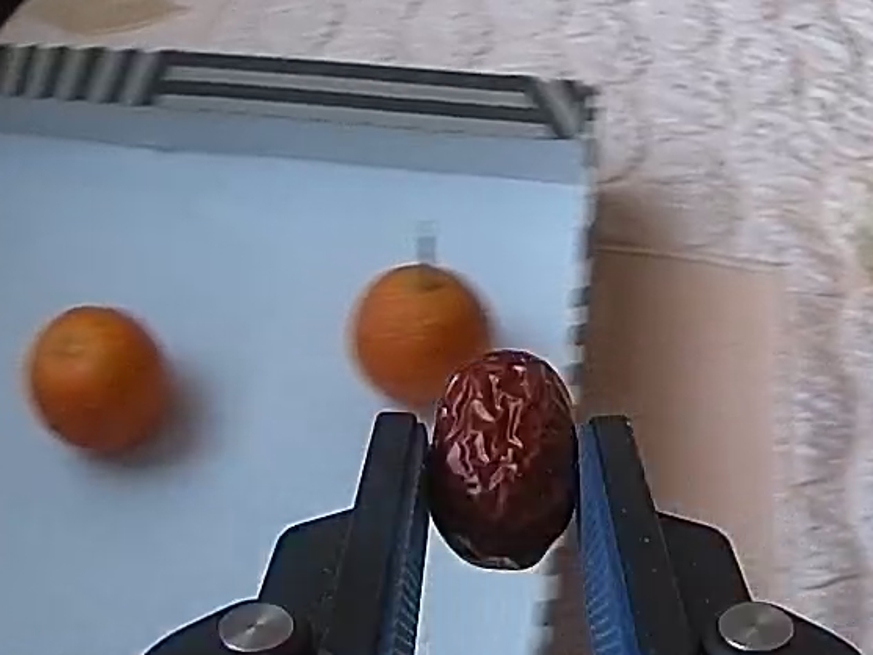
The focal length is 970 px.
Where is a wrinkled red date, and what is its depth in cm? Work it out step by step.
Location: (503, 428)
Edge pixels: (496, 568), (511, 352)
Span in the image = √((511 − 496)² + (568 − 352)²) = 217 px
Actual span ≈ 2.9 cm
Distance = focal length × actual span / span in the image = 970 × 2.9 / 217 = 13.0 cm
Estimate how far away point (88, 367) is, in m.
0.20
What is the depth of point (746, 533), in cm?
20.2
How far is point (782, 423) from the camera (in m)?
0.22
